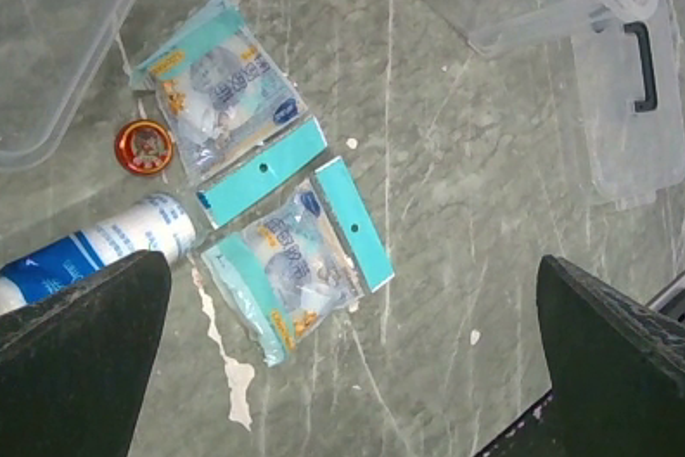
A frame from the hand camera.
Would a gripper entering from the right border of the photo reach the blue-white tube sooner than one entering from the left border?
no

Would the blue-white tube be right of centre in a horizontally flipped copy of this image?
yes

